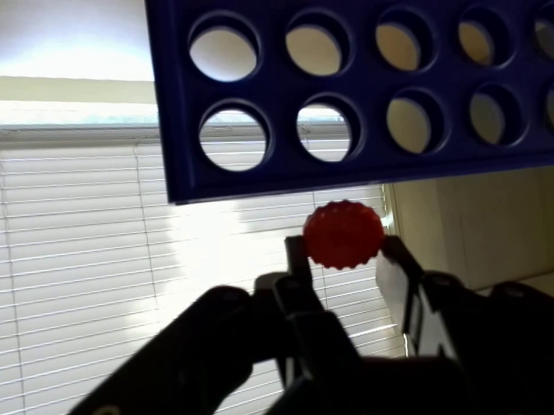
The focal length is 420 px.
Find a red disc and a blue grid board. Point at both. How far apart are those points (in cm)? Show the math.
Red disc: at (343, 228), depth ≈ 15.3 cm
Blue grid board: at (279, 88), depth ≈ 16.1 cm
Gap in the image plane ≈ 5.8 cm
Depth gap = 16.1 - 15.3 = 0.8 cm
Distance = √(gap in the image plane² + depth gap²) = √(5.8² + 0.8²) = 5.9 cm
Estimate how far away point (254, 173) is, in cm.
15.8
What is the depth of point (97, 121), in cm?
71.8
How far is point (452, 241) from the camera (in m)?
0.903
